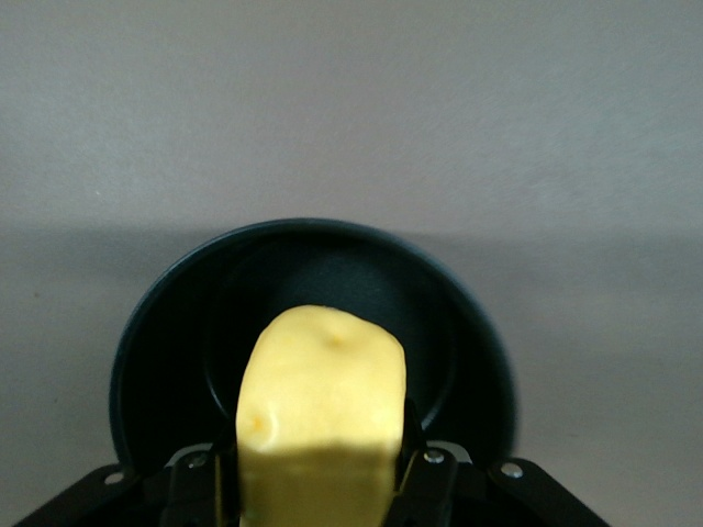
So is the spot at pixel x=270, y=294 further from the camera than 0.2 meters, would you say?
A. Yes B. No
A.

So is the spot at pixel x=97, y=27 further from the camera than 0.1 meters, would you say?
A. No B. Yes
B.

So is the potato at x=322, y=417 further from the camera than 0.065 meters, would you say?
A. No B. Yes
B.

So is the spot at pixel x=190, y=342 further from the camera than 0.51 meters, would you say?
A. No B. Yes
A.

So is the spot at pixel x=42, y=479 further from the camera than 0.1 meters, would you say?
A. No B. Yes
B.

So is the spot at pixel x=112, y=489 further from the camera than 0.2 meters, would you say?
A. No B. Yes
A.

